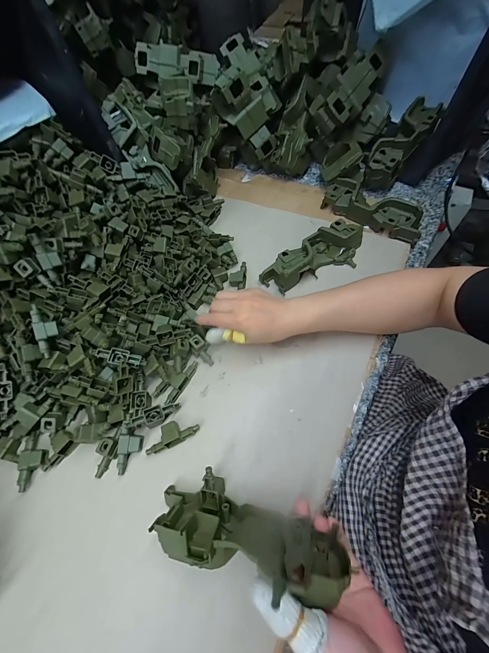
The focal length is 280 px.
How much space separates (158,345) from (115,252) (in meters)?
0.16

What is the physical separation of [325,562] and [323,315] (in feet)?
0.84

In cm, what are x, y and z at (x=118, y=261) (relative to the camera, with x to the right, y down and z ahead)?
(-18.8, -9.7, 41.1)

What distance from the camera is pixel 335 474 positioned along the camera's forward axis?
1.055 ft

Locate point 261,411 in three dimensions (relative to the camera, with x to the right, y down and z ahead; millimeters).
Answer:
(23, 110, 359)

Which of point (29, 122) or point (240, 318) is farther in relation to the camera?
point (29, 122)

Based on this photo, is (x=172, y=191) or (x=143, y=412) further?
(x=172, y=191)

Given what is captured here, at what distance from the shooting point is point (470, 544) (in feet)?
0.69

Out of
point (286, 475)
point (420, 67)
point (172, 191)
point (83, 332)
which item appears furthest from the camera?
point (420, 67)

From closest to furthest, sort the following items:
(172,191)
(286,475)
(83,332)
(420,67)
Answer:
(286,475)
(83,332)
(172,191)
(420,67)

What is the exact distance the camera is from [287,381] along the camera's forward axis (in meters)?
0.38

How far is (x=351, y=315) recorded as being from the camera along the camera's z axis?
36.6cm

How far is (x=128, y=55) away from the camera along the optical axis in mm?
630

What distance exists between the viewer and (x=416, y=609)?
33.0 cm

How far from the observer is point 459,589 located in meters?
0.20

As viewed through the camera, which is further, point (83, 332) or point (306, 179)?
point (306, 179)

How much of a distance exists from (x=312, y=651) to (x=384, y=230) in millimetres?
530

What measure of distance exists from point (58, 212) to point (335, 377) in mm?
473

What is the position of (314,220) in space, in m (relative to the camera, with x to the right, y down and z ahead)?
(0.132, -0.200, 0.522)

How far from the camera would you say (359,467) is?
0.44 metres

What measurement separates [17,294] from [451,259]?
4.440 ft

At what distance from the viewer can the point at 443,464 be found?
0.883 feet

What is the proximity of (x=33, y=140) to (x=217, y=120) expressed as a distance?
31.1 centimetres
